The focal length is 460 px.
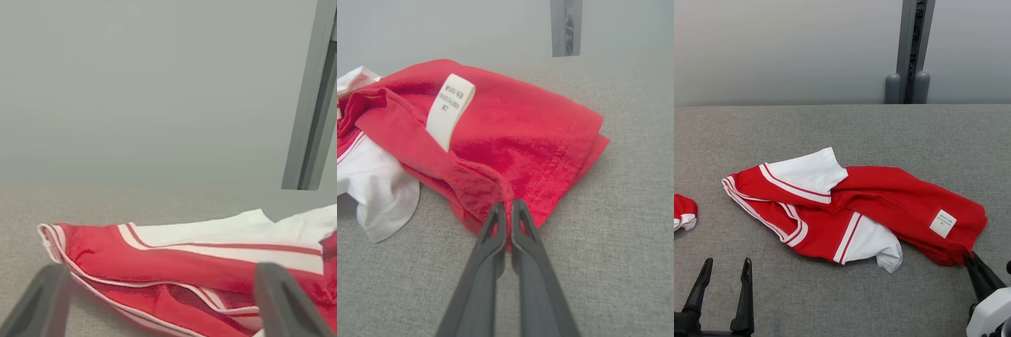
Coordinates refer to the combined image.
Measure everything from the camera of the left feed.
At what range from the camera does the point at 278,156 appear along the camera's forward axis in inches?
29.70

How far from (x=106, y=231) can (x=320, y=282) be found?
142 mm

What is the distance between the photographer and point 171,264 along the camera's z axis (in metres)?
0.27

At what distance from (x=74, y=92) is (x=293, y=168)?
1.198ft

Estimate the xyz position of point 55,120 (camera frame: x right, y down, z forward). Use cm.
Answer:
(-16.8, -6.9, 70.8)

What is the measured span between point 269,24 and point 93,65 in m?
0.26

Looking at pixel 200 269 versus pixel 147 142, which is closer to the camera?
pixel 200 269

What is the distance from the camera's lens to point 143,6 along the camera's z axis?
0.67 metres

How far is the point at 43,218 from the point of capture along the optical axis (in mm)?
384

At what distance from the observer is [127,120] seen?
2.349 ft

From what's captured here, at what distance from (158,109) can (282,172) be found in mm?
226

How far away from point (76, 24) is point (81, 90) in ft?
0.29

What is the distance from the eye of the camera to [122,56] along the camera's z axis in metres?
0.69

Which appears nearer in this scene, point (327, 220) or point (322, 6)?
point (327, 220)

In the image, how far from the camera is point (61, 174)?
2.415 ft

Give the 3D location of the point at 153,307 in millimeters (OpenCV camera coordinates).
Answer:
(-9, 81, 262)

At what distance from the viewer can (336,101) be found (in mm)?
739

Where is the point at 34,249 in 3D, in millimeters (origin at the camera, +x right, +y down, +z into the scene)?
(-97, 59, 332)

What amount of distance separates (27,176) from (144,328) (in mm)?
529

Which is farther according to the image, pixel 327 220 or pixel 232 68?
pixel 232 68

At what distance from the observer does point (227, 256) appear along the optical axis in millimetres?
269
